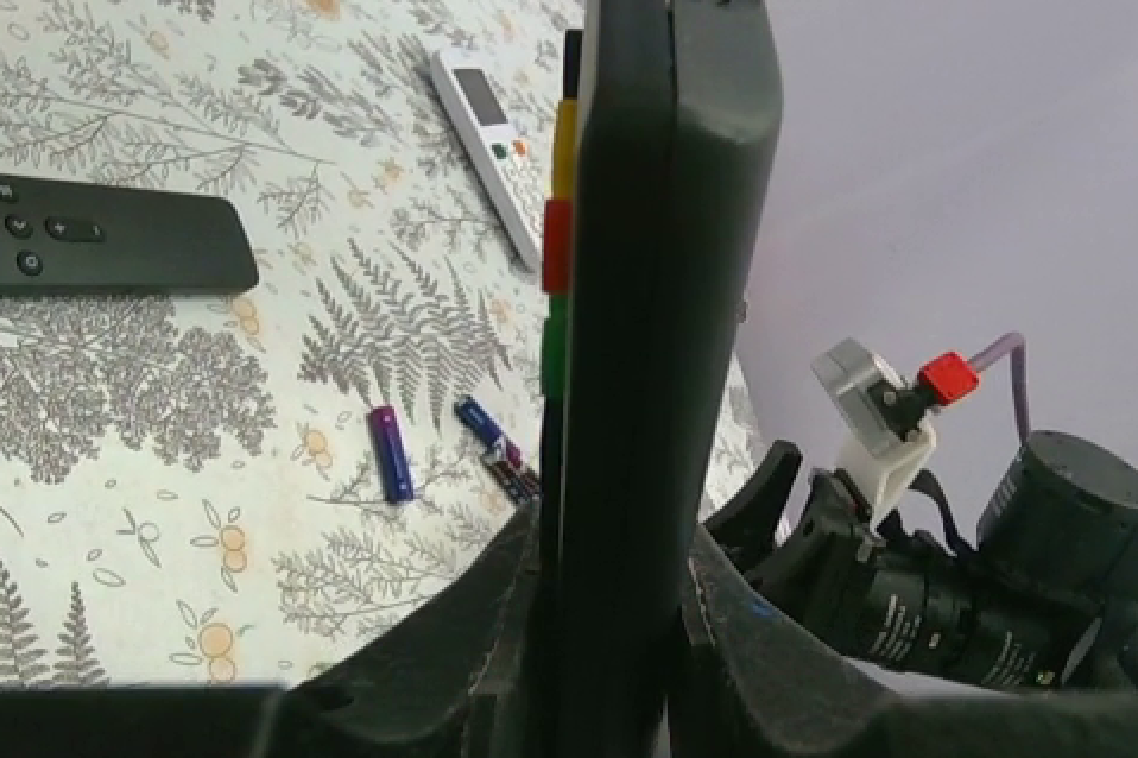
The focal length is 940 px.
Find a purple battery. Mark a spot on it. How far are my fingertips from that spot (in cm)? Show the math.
Where the fingertips would meet: pixel (611, 530), depth ~ 14.9 cm
Purple battery: pixel (383, 419), depth ~ 40.3 cm
Forward = object depth - fingertip depth = 40.3 - 14.9 = 25.4 cm
Right of the fingertips ~ -10.1 cm
Down from the fingertips ~ -1.7 cm
Total distance = sqrt(forward**2 + right**2 + down**2) = sqrt(25.4**2 + (-10.1)**2 + (-1.7)**2) = 27.4 cm
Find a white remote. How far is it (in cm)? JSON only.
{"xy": [514, 184], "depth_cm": 55.2}
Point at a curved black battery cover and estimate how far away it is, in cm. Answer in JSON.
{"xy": [678, 117], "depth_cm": 5.5}
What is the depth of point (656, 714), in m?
0.093
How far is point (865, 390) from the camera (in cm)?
37.7
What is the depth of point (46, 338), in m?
0.292
